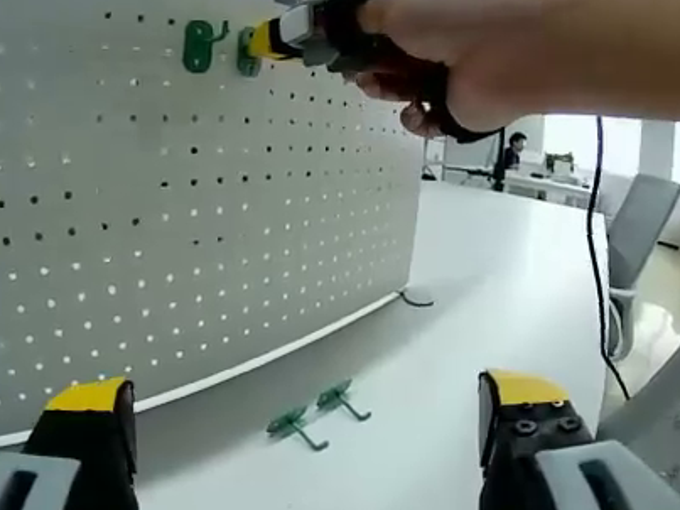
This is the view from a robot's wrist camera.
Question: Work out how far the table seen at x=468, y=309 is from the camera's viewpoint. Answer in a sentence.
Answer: The distance from the camera to the table seen at x=468, y=309 comes out to 21.3 inches.

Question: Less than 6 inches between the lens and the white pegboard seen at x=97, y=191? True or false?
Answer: false

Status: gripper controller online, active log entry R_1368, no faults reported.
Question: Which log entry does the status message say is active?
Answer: R_1368

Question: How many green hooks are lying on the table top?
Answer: Two

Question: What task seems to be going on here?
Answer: Hanging green hooks on a pegboard

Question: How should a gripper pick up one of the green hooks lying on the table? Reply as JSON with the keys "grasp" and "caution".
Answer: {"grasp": "close the jaws gently around the hook's flat base or its stem", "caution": "keep the bent tip clear so it does not snag, and avoid knocking the other hook"}

